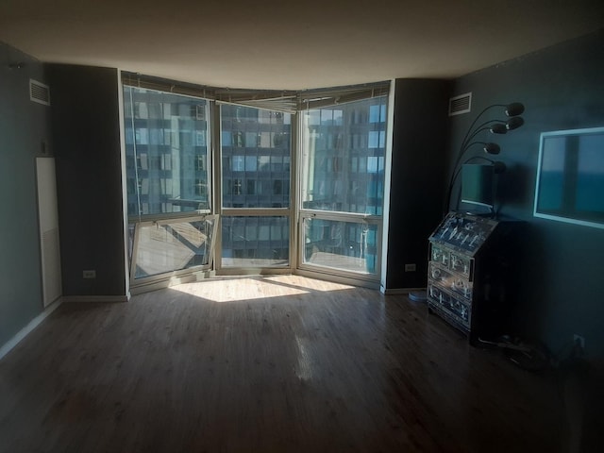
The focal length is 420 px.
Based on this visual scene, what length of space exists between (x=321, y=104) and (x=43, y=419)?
4.37 meters

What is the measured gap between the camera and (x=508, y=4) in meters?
2.46

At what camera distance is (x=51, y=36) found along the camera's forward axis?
3186 mm

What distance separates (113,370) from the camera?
310 cm

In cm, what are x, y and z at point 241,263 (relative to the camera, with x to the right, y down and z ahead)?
(-85, 52, 589)

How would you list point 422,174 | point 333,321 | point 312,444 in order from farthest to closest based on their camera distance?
point 422,174 → point 333,321 → point 312,444

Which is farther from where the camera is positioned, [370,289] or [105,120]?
[370,289]

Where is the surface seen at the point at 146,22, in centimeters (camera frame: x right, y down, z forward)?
(-104, -137, 283)

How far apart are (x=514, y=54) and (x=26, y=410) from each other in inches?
175

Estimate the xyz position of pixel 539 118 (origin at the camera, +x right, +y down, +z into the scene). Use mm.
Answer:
(1912, -871, 3410)

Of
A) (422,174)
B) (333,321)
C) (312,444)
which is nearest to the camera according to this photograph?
(312,444)

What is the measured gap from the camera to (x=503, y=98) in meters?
3.87

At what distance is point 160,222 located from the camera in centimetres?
499

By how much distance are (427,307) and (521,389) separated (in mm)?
1598

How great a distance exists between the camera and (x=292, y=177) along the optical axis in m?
5.80

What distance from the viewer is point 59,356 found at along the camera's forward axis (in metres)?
3.31

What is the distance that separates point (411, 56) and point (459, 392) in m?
2.74

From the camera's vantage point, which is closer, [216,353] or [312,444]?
[312,444]

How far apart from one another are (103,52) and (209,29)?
1275mm

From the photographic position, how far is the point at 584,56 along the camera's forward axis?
3.00 m

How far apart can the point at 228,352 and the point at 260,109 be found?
337cm

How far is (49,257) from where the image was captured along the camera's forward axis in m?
4.14

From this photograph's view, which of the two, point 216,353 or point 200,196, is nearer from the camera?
point 216,353
